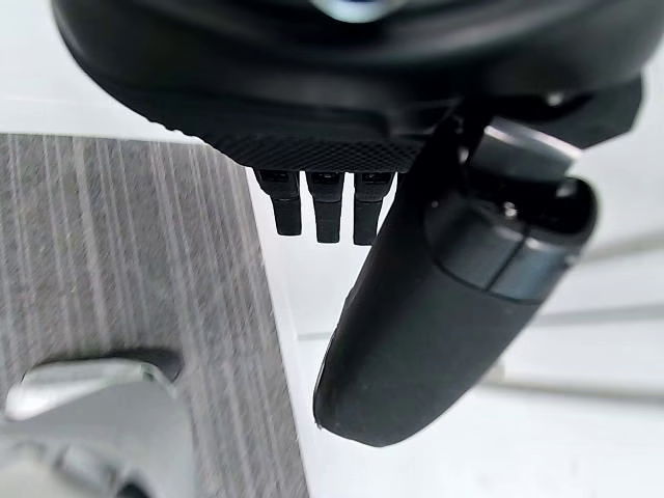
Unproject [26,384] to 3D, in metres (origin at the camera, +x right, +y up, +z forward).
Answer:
(-0.459, -0.173, 0.436)

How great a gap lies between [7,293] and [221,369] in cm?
33.7

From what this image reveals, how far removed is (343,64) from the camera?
43 millimetres

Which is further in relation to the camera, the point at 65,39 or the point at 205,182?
the point at 205,182

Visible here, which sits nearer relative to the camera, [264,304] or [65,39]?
[65,39]

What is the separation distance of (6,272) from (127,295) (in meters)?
0.163

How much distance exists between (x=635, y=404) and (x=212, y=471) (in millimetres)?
604

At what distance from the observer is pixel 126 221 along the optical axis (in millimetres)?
548

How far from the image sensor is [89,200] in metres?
0.530

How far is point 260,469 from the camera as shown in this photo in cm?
56.2

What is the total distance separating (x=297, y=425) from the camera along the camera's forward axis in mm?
597

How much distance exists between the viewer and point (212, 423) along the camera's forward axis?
0.543 metres

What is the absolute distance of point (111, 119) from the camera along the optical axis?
0.511m

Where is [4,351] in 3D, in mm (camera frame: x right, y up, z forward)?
(-500, -128, 442)

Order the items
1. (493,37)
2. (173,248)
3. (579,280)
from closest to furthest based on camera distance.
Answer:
1. (493,37)
2. (579,280)
3. (173,248)

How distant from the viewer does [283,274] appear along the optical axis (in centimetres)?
54.5

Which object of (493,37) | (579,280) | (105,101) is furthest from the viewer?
(105,101)

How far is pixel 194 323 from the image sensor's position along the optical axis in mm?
562

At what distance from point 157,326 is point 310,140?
581mm

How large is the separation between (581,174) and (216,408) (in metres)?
0.607

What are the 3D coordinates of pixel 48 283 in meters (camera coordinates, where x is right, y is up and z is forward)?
(-0.467, -0.031, 0.482)

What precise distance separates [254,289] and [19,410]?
0.372 m

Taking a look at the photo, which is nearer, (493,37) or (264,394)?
(493,37)
